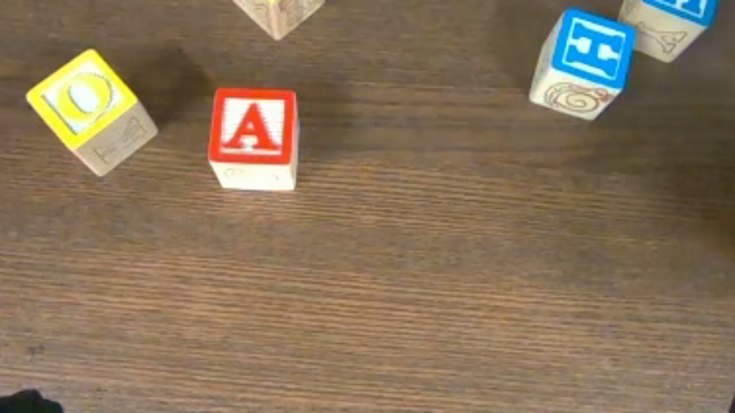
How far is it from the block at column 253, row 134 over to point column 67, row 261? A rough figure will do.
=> 4 inches
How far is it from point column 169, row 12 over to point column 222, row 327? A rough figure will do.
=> 6 inches
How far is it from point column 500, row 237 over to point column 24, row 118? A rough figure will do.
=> 8 inches
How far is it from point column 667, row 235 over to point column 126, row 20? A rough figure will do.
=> 10 inches
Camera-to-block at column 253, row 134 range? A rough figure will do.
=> 9 inches
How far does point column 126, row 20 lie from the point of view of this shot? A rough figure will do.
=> 11 inches
